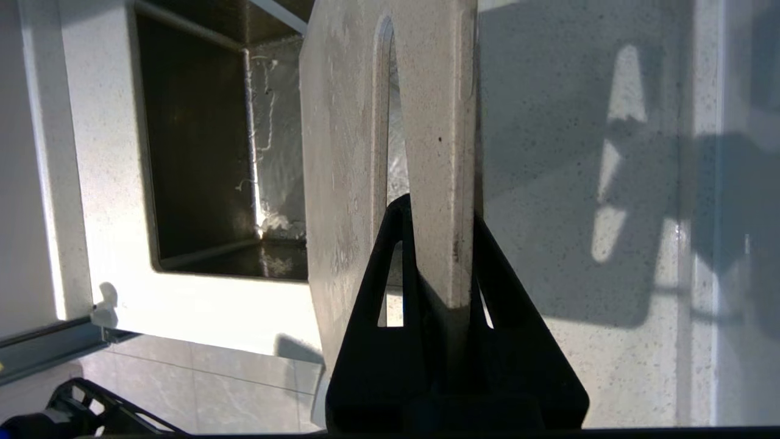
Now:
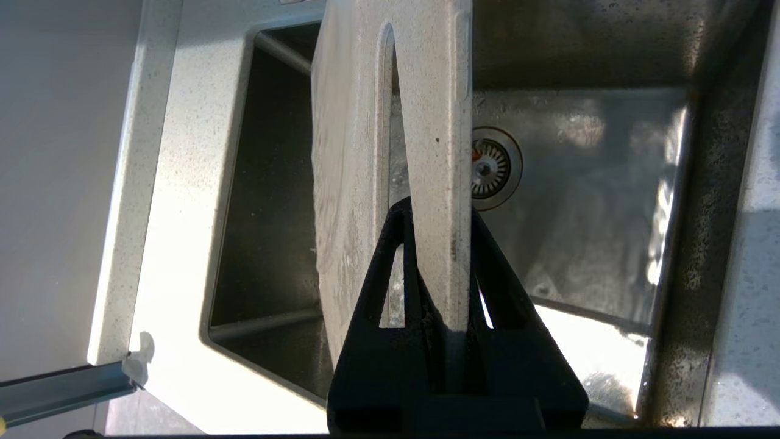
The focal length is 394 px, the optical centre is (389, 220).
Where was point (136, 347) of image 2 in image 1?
[100, 299]
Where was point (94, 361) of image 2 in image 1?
[63, 316]
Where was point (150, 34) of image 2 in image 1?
[33, 17]
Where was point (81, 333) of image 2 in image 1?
[45, 295]
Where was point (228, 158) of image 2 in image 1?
[139, 114]
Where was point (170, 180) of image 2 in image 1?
[91, 147]
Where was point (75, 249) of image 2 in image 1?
[17, 223]
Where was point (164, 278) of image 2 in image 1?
[109, 232]
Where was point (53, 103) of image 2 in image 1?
out of view
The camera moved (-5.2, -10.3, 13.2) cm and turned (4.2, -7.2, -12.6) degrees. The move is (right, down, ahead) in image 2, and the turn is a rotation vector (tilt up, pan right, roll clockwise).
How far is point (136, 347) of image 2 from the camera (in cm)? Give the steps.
In image 1: (100, 299)
Lens distortion: small
With the camera's turn undone = (100, 299) rotated by (-4.2, 7.2, 12.6) degrees = (155, 266)
Parallax in y = 266 - 347 = -81 px
Pixels from centre = 266 - 220 = 46 px
Depth = (focal length * move down - pixels from centre * move ahead) / parallax = (394 * (-10.3) - 46 * 13.2) / (-81) = (-4058.2 - 607.2) / (-81) = -4665.4 / (-81) = 57.6 cm
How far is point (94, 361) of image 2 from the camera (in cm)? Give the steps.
In image 1: (63, 316)
Lens distortion: small
With the camera's turn undone = (63, 316) rotated by (-4.2, 7.2, 12.6) degrees = (121, 274)
Parallax in y = 274 - 361 = -87 px
Pixels from centre = 274 - 220 = 54 px
Depth = (focal length * move down - pixels from centre * move ahead) / parallax = (394 * (-10.3) - 54 * 13.2) / (-87) = (-4058.2 - 712.8) / (-87) = -4771 / (-87) = 54.8 cm
